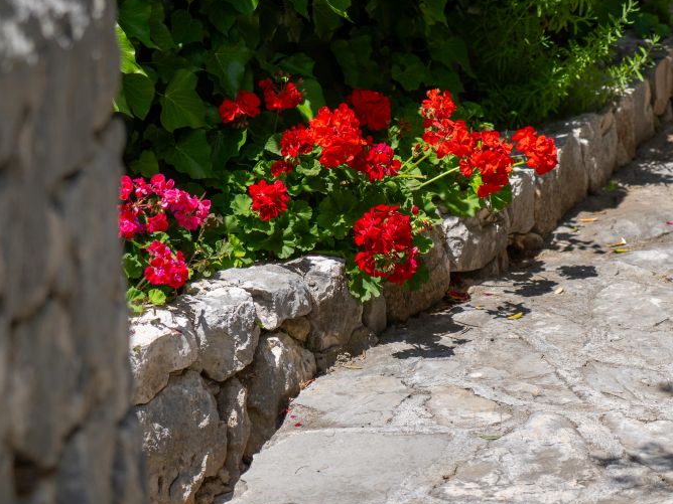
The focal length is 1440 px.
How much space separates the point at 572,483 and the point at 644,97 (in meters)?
3.06

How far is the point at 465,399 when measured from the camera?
168 inches

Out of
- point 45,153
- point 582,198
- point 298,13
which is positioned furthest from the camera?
point 582,198

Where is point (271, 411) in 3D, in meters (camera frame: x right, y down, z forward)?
(-0.19, 0.47, 4.27)

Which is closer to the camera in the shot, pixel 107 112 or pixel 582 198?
pixel 107 112

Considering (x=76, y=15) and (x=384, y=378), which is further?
(x=384, y=378)

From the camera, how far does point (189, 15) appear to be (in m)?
4.56

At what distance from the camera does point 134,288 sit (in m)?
4.04

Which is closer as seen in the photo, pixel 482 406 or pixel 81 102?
pixel 81 102

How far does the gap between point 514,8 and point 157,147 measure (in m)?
1.77

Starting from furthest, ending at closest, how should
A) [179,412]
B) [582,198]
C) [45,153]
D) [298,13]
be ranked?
[582,198] > [298,13] > [179,412] > [45,153]

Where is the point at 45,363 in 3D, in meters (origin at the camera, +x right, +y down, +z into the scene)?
(-0.41, 0.16, 2.09)

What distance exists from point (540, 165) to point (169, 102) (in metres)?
1.35

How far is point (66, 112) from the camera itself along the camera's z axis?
209cm

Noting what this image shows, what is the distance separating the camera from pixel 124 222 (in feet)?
13.7

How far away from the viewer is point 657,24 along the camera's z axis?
6.76 m

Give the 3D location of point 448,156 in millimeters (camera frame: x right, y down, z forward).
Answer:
(380, -324, 4864)

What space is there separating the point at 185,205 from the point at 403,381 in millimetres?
854

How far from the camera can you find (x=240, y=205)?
4.50 m

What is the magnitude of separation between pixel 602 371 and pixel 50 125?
274 centimetres

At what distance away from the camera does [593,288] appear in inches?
201

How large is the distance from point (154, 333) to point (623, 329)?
5.46ft

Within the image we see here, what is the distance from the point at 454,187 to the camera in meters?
4.94
